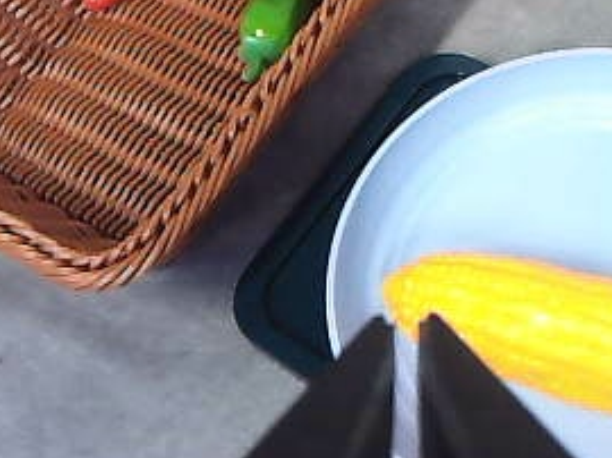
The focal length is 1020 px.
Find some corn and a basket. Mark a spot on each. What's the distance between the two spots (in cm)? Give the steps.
Corn: at (601, 341), depth: about 34.5 cm
Basket: at (78, 134), depth: about 49.1 cm
Difference in the image plane: about 23.2 cm
Depth difference = 49.1 - 34.5 = 14.6 cm
Distance = sqrt(difference in the image plane^2 + depth difference^2) = sqrt(23.2^2 + 14.6^2) = 27.4 cm
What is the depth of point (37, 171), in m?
0.483
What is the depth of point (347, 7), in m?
0.440
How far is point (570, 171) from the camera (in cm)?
43.1
